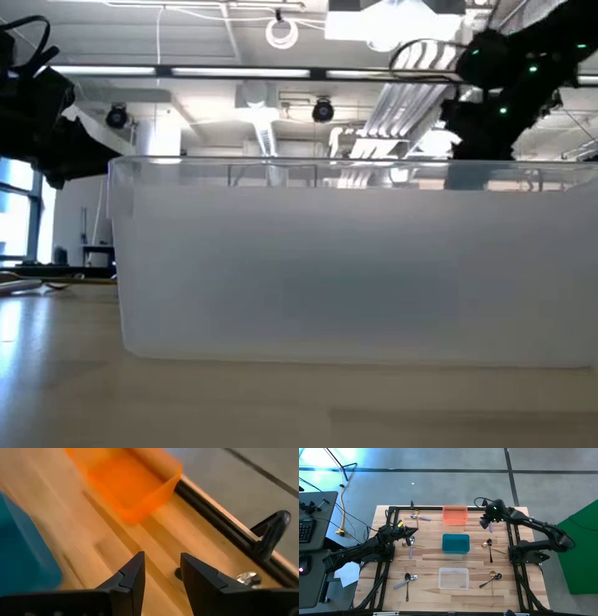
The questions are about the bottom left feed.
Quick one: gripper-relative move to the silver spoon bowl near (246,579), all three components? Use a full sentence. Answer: Relative to the jaws and in their own frame, the silver spoon bowl near (246,579) is 13.6 cm right, 9.5 cm down and 9.8 cm forward.
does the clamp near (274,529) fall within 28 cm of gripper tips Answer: yes
